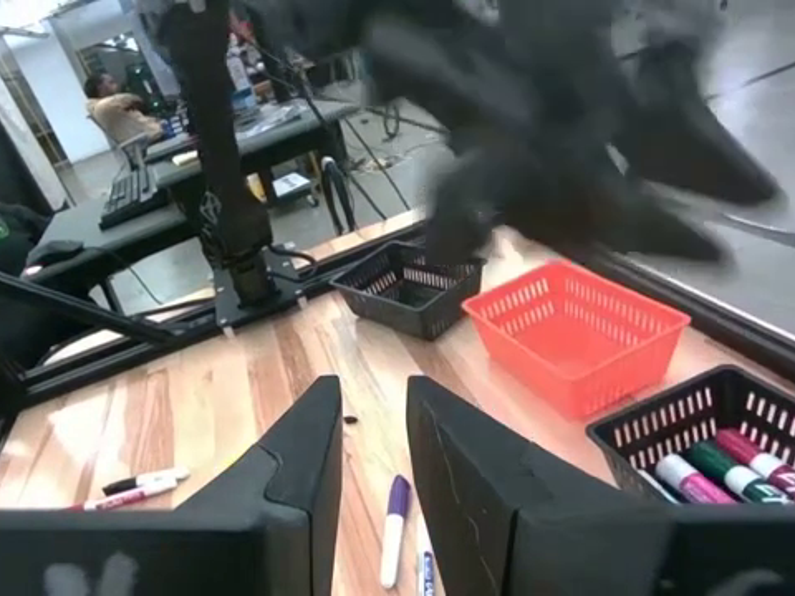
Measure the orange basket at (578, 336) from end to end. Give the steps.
Real span ~ 16.7 cm
Edges: (474, 297), (659, 380)
Span in pixels = sqrt((659 - 474)**2 + (380 - 297)**2) = 203 px
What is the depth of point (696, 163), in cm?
23.1
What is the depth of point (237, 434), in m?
0.540
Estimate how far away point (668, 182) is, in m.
0.235
